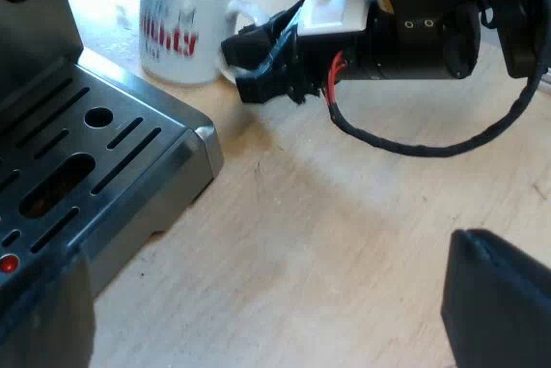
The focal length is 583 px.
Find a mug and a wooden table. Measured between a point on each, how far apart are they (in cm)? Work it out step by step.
Mug: pixel (189, 11), depth ≈ 42.8 cm
Wooden table: pixel (348, 223), depth ≈ 43.0 cm
Difference across the image ≈ 19.4 cm
Depth difference = 43.0 - 42.8 = 0.2 cm
Distance = √(difference across the image² + depth difference²) = √(19.4² + 0.2²) = 19.4 cm
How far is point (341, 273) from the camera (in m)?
0.40
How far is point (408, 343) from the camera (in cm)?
37.6
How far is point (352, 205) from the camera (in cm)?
44.1
